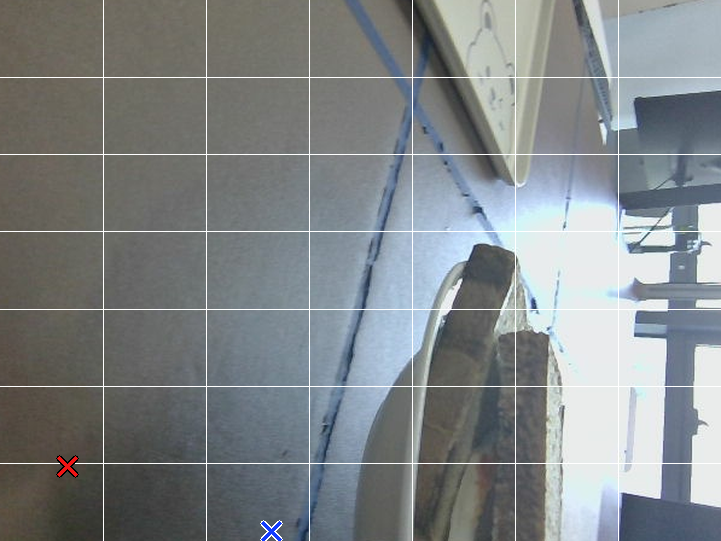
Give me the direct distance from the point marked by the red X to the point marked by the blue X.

4.2 inches

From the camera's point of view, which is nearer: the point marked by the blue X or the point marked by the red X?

the point marked by the red X

